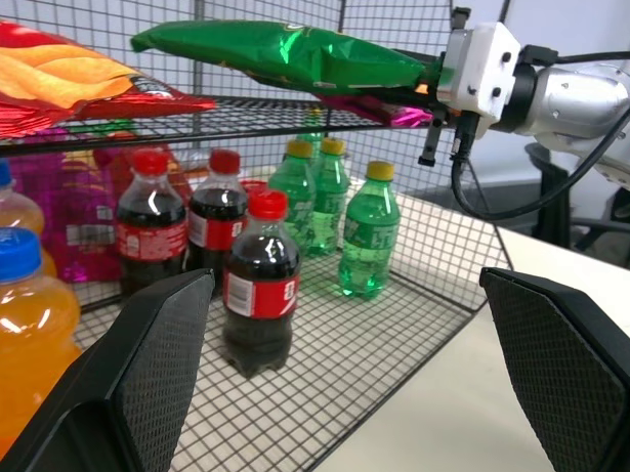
Operator: What's the z-distance of the cola bottles at (255, 291) from the camera? Answer in cm. Don't guess: give 'n/a' if it isn't shown.
Robot: 30.0
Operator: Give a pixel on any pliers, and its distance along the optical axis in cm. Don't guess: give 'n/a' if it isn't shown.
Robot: n/a
